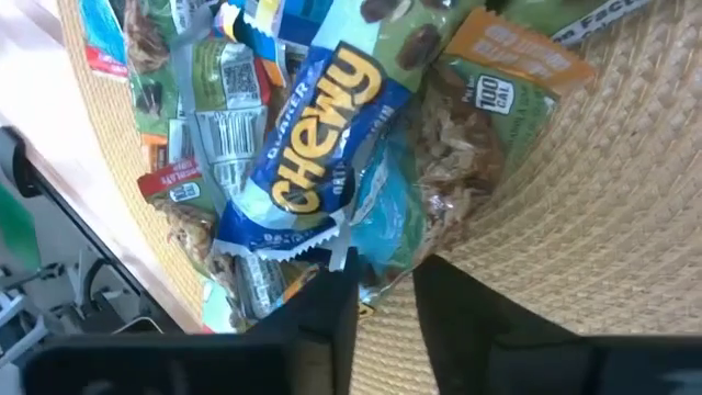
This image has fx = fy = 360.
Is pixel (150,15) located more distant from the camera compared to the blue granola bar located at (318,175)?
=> yes
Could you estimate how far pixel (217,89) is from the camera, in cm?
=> It's 10.6 centimeters away.
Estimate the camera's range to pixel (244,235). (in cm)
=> Its depth is about 10.6 centimeters.
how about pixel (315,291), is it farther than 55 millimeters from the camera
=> yes
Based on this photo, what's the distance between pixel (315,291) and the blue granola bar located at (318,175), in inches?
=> Close to 1.2 inches.
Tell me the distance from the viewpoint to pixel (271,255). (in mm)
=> The depth is 105 millimeters.
